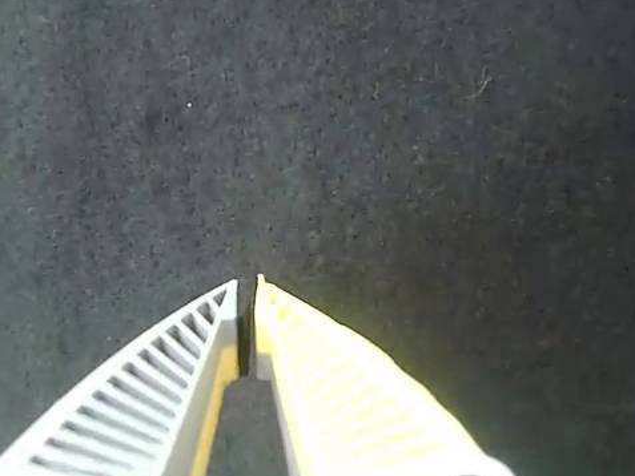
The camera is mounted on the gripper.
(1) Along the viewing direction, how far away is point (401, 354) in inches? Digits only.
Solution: 5.4
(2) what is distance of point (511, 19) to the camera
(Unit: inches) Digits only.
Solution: 5.4
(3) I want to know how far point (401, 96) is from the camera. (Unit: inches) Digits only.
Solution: 5.5
